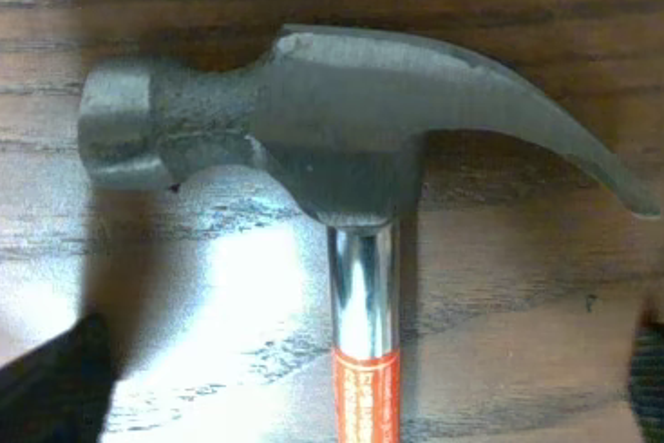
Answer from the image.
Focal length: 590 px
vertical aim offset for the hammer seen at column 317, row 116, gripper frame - 4.9 cm up
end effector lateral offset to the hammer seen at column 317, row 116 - 0.5 cm left
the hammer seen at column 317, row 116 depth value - 6.2 cm
